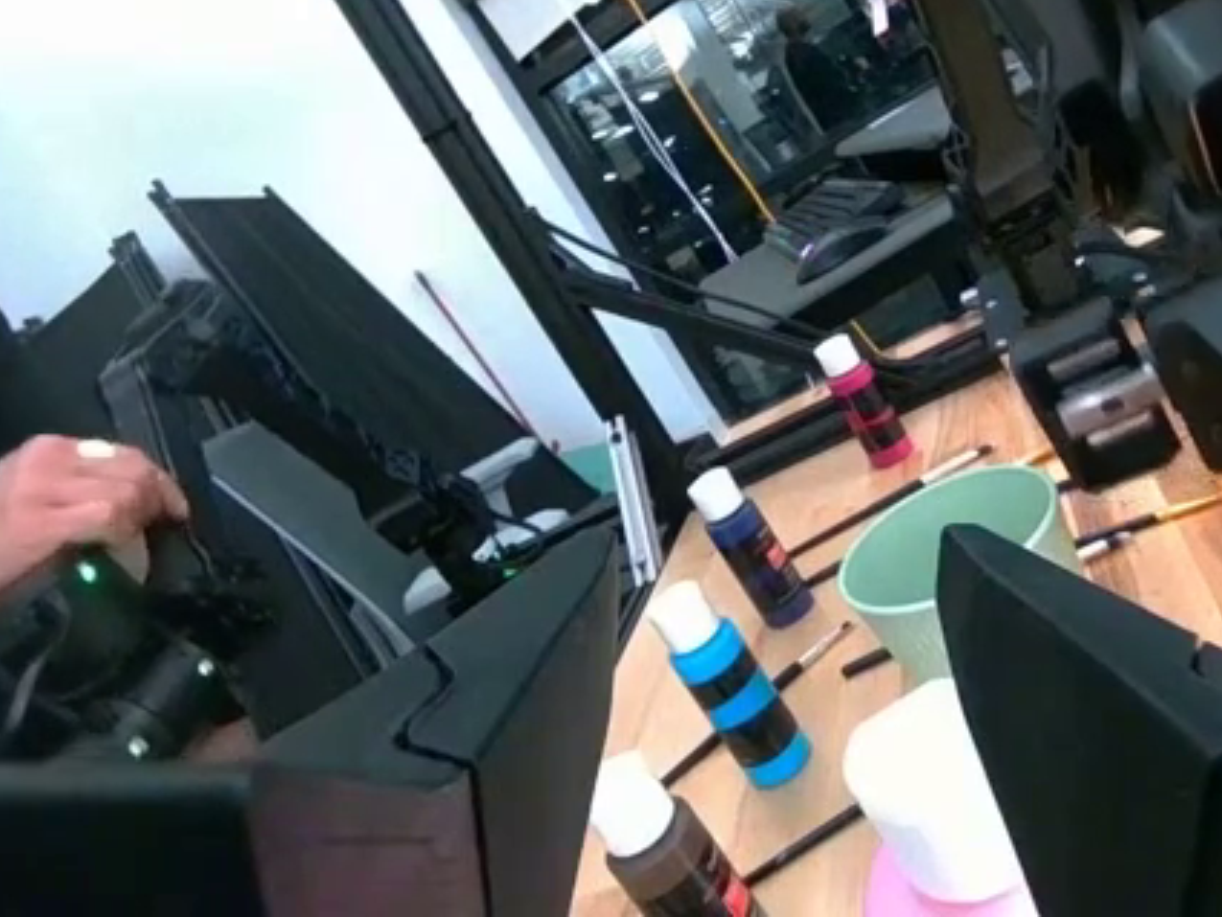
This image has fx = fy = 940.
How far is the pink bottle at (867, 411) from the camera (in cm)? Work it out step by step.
Real size ≈ 10.1 cm
Edges: (830, 341), (896, 463)
Apparent size = √((896 - 830)² + (463 - 341)²) = 139 px
Distance from the camera = focal length · real size / apparent size = 940 · 10.1 / 139 = 68.3 cm
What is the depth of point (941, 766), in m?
0.145
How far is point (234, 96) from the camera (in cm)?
318.0
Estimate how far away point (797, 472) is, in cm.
77.9
